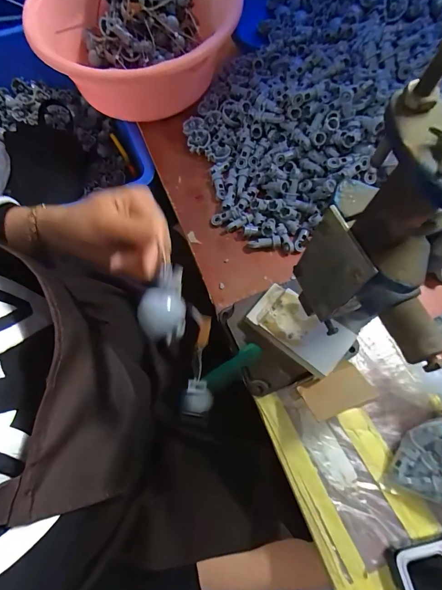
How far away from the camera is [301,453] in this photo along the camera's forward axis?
1.203ft

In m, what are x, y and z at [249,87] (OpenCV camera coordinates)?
(0.046, -0.346, 0.545)

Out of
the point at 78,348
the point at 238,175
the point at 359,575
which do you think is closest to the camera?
the point at 78,348

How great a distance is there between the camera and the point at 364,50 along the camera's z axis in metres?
0.519

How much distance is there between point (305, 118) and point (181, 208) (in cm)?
22.4

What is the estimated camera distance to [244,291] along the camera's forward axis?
438 mm

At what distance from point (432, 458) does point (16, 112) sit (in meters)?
1.042

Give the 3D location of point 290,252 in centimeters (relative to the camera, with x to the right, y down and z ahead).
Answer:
(9.6, -6.0, 46.1)

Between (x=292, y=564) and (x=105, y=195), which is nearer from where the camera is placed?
(x=105, y=195)

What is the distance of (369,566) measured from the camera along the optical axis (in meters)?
0.335

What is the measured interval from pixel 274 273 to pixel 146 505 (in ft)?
1.119

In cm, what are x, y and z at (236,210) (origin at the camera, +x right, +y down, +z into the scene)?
(2.1, -12.3, 47.1)

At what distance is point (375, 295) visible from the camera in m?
0.230

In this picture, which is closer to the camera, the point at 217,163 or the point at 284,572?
the point at 284,572

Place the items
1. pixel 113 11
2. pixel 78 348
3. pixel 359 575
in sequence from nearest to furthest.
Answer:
pixel 78 348 < pixel 359 575 < pixel 113 11

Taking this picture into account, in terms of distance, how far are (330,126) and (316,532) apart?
49.8cm

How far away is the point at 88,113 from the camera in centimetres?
78.0

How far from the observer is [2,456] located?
18.2 cm

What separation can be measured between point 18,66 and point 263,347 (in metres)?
0.936

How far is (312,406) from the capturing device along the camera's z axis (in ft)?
1.154

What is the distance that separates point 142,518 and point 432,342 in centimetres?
37.0

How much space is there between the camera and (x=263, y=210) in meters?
0.472

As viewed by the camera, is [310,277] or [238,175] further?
[238,175]
